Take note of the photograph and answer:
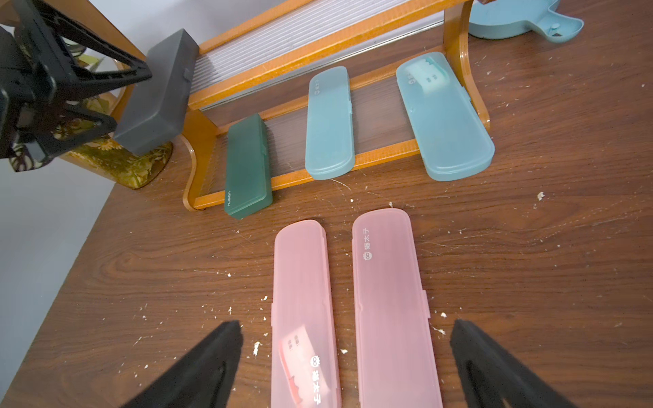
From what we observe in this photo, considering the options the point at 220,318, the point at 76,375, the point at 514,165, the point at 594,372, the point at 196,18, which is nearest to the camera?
the point at 594,372

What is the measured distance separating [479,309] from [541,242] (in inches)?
3.64

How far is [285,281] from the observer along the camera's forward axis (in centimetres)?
29.8

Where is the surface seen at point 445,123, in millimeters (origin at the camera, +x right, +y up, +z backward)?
(141, 97, -293)

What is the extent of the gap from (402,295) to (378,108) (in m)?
0.274

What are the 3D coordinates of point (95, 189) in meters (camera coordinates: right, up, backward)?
(-0.657, 0.039, -0.624)

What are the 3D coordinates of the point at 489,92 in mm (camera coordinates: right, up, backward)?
(229, 156, -342)

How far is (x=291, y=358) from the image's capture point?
25.3 centimetres

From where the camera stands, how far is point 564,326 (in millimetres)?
205

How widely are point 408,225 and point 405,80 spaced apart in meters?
0.220

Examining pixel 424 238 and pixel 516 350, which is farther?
pixel 424 238

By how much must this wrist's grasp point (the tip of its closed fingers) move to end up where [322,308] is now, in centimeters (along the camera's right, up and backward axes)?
(-1.5, -6.2, -17.1)

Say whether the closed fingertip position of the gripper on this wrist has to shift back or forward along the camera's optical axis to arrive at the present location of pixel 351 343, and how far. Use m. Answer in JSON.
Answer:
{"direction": "forward", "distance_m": 0.161}

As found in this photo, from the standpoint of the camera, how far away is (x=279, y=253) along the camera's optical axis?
321 millimetres

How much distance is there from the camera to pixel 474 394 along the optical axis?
79mm

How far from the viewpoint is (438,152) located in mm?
277

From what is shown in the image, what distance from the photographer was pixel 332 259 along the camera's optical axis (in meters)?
0.311

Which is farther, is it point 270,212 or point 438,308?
point 270,212

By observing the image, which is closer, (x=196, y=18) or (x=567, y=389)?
(x=567, y=389)

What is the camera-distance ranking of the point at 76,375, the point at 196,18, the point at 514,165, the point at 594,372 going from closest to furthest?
the point at 594,372, the point at 514,165, the point at 76,375, the point at 196,18

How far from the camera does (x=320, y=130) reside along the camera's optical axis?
14.63 inches

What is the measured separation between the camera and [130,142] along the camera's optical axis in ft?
0.848

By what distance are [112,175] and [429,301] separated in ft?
2.232

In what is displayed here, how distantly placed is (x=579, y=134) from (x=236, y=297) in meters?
0.489

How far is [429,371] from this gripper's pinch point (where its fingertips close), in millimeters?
168

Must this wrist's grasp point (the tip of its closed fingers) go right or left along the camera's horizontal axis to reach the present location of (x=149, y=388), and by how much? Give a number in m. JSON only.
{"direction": "left", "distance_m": 0.057}

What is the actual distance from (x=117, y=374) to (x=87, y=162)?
398 mm
